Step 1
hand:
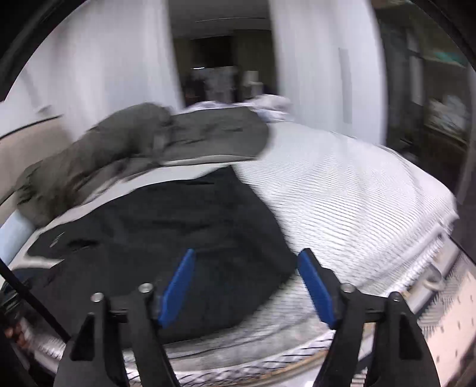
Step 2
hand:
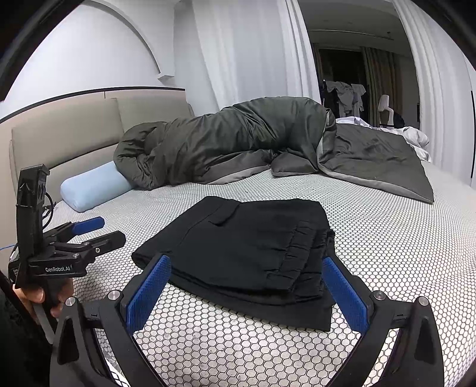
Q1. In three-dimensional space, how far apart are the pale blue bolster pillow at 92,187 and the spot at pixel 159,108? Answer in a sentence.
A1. The distance is about 123.1 centimetres.

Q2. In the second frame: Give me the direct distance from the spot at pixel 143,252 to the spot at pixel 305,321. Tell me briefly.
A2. Straight line: 30.3 centimetres.

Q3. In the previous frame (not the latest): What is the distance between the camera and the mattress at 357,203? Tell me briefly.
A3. Close to 29.3 centimetres.

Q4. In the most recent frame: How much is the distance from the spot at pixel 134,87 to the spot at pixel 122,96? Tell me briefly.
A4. Close to 17.8 centimetres.

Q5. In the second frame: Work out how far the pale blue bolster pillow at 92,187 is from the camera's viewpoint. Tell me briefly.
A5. 63.0 centimetres.

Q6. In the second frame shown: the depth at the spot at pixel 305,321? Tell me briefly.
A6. 15.4 centimetres from the camera.

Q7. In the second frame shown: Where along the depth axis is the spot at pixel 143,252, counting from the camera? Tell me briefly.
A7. Approximately 30.7 centimetres.

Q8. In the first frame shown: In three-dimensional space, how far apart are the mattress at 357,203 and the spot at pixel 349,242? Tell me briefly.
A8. Best guess: 9.8 centimetres.

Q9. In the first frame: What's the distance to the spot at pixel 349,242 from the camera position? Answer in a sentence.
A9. It's about 23.6 centimetres away.

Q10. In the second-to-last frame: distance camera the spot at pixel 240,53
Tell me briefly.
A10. About 280.4 centimetres from the camera.

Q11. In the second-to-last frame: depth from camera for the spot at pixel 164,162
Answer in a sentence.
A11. I'd estimate 72.2 centimetres.

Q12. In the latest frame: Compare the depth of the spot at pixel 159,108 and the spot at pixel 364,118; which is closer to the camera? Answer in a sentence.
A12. It looks like the spot at pixel 159,108 is nearer.

